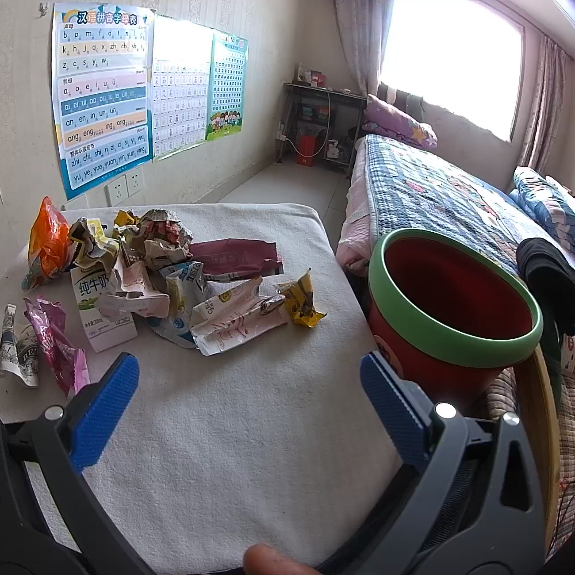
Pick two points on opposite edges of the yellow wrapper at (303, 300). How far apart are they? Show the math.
Physical span ~ 5.4 cm
Edge pixels: (295, 281), (314, 325)
Apparent span = sqrt((314 - 295)**2 + (325 - 281)**2) = 48 px
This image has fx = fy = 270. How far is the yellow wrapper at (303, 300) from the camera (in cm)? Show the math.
Depth = focal length * physical span / apparent span = 270 * 5.4 / 48 = 30.4 cm
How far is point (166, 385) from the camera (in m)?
0.231
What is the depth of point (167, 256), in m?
0.283
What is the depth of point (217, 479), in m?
0.170
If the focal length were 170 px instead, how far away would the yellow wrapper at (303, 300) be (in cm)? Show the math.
Depth = focal length * physical span / apparent span = 170 * 5.4 / 48 = 19.1 cm
